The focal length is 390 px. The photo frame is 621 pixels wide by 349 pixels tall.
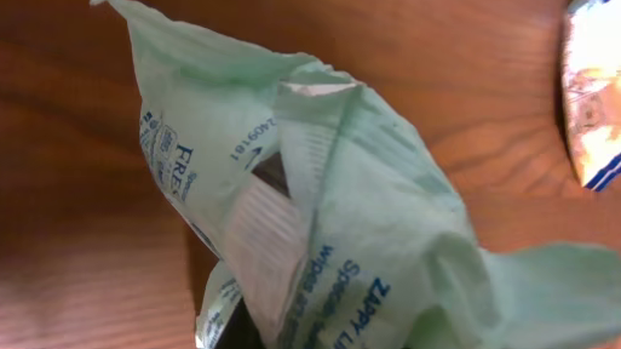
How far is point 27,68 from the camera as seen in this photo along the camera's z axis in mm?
103

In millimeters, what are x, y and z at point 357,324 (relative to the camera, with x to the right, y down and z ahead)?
(7, 23, 62)

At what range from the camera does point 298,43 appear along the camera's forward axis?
16.2 cm

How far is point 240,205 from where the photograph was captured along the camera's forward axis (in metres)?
0.077

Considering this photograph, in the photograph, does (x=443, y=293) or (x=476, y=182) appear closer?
(x=443, y=293)

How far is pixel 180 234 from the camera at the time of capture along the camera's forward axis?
5.28 inches

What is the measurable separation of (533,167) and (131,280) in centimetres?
31.5

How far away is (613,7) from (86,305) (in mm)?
407

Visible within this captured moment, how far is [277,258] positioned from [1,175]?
0.275ft

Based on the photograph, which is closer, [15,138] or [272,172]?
[272,172]

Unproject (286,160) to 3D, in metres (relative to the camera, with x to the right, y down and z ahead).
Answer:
(-0.005, -0.003, 0.074)

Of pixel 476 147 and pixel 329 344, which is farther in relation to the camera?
pixel 476 147

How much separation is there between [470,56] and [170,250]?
215 millimetres

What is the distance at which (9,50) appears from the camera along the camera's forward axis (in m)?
0.100

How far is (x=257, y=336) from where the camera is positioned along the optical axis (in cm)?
7.0

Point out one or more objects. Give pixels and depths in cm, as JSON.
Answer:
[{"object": "crumpled pale green packet", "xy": [321, 239], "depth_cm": 6.6}, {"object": "yellow snack bag", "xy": [617, 75], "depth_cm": 33.4}, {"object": "tabletop", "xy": [19, 264], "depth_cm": 10.4}]

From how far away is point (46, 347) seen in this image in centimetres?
10.9

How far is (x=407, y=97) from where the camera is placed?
0.212 metres
